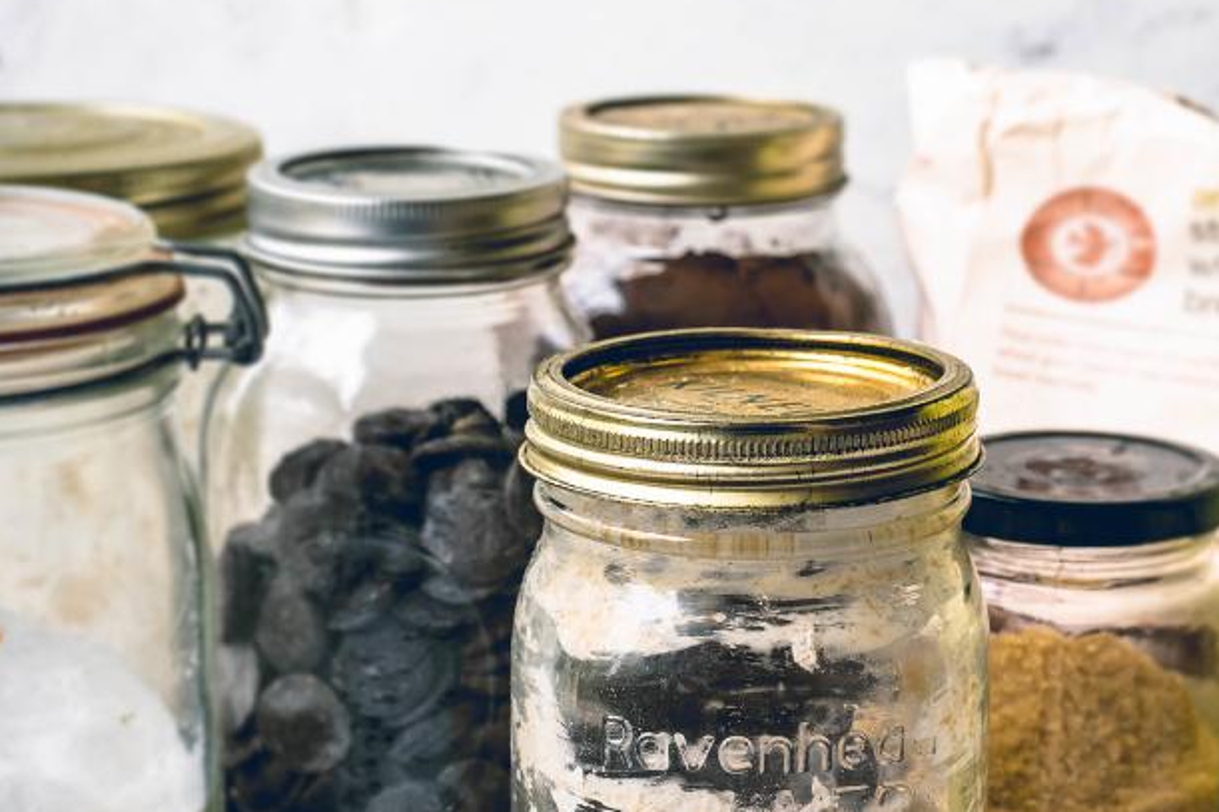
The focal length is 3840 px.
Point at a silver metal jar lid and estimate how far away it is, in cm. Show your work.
Position in the image: (409, 214)
Opposite edges: (250, 210), (569, 226)
Size in the image = √((569 - 250)² + (226 - 210)²) = 319 px
Physical size ≈ 6.5 cm
Distance from the camera = focal length · physical size / size in the image = 3840 · 6.5 / 319 = 78.2 cm
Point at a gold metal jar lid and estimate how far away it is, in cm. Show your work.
Position in the image: (753, 419)
Opposite edges: (529, 419), (972, 419)
Size in the image = 972 - 529 = 443 px
Physical size ≈ 8.2 cm
Distance from the camera = focal length · physical size / size in the image = 3840 · 8.2 / 443 = 71.1 cm
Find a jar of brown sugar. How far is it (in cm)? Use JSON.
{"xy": [1106, 733], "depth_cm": 77.8}
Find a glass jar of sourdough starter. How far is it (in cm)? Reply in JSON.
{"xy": [749, 757], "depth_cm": 70.9}
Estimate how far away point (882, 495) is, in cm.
70.3
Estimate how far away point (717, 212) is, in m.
0.850
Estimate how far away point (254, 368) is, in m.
0.810
